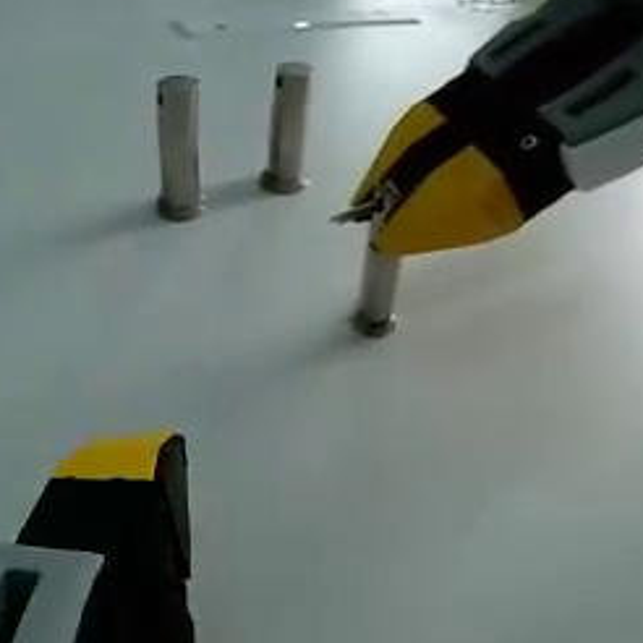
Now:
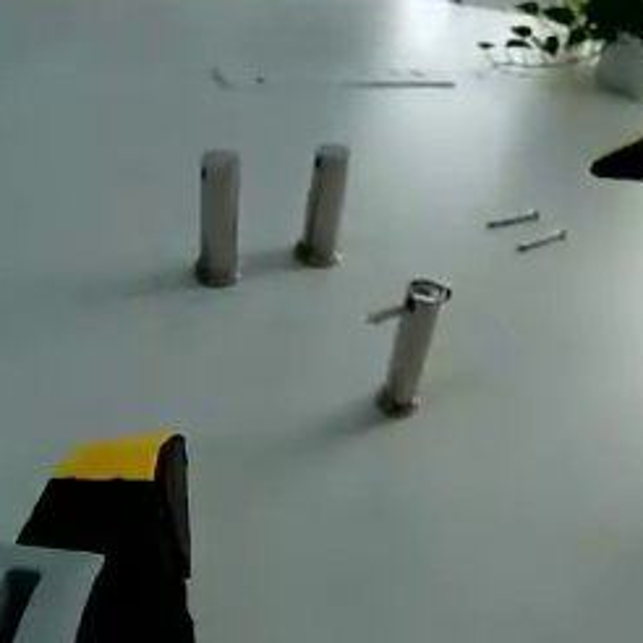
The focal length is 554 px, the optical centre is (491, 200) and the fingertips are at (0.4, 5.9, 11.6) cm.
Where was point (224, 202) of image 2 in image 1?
[183, 130]
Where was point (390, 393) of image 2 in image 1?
[365, 312]
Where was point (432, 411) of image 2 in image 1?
[410, 327]
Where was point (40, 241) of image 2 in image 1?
[1, 197]
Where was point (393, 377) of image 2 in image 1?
[367, 297]
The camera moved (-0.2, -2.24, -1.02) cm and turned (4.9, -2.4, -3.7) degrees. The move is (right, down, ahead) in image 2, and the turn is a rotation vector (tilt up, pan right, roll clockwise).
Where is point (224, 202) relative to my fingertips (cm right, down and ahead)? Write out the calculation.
Same point in image 1: (183, 130)
Lens distortion: too large to triangulate
Depth ≈ 23.3 cm
Right of the camera ≈ -12.3 cm
Down from the camera ≈ 0.1 cm
Offset = (right, down, depth) − fingertips = (-12.3, 0.1, 23.3) − (0.4, 5.9, 11.6) = (-12.7, -5.8, 11.7) cm
Would the fingertips close on that exact spot? no
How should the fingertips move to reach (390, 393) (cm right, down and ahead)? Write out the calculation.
Same point in image 1: (365, 312)
Lens distortion: too large to triangulate
Depth ≈ 21.6 cm
Right of the camera ≈ -4.2 cm
Down from the camera ≈ 8.0 cm
Offset = (right, down, depth) − fingertips = (-4.2, 8.0, 21.6) − (0.4, 5.9, 11.6) = (-4.6, 2.1, 10.0) cm
Would the fingertips close on that exact spot? no
